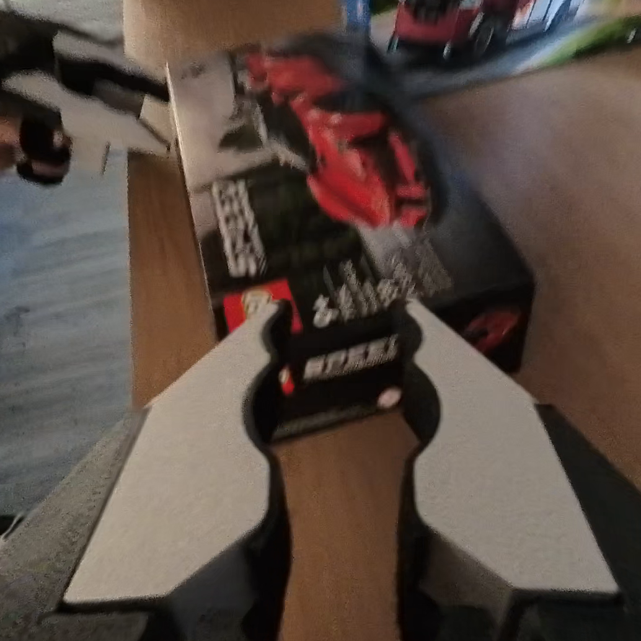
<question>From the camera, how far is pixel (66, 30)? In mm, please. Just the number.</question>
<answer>383</answer>
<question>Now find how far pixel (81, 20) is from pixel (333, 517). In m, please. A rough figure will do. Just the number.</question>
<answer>4.28</answer>
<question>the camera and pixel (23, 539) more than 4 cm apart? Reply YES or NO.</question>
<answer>YES</answer>
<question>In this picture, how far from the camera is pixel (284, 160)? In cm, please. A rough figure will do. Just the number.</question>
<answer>28</answer>
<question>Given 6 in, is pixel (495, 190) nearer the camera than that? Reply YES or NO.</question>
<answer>NO</answer>
